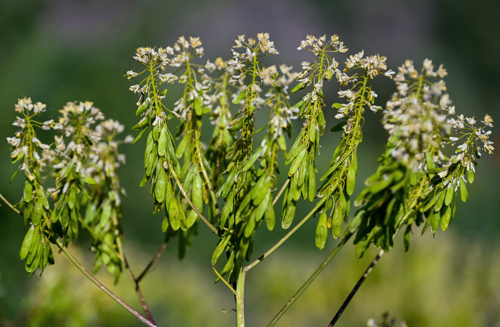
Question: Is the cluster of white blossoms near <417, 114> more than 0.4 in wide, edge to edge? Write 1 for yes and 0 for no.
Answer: 1

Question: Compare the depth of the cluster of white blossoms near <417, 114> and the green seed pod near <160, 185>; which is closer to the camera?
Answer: the cluster of white blossoms

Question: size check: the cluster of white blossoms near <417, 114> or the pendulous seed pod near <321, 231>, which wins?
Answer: the cluster of white blossoms

